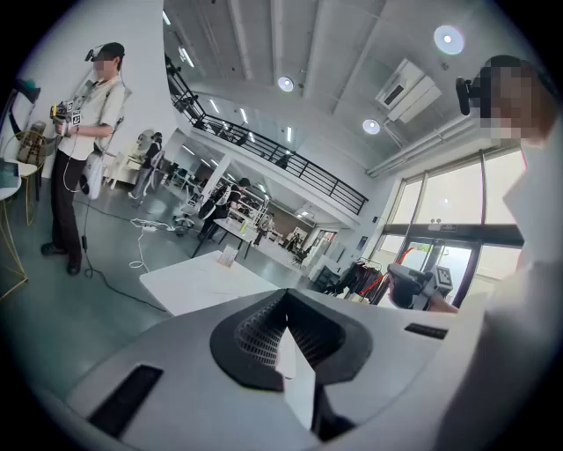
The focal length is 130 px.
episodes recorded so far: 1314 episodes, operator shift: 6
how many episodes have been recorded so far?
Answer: 1314 episodes have been recorded so far.
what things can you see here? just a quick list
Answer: people, white tables, chairs, cables, ceiling lights, a black railing, big windows
Depth-wise, which is further back, the table at (x=198, y=280) or the point at (x=227, y=256)? Tell me briefly.
Answer: the point at (x=227, y=256)
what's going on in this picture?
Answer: it's a fisheye view of a big, bright indoor workspace with people standing around, some holding devices and wearing headgear, with white tables and a railed upper level behind them.
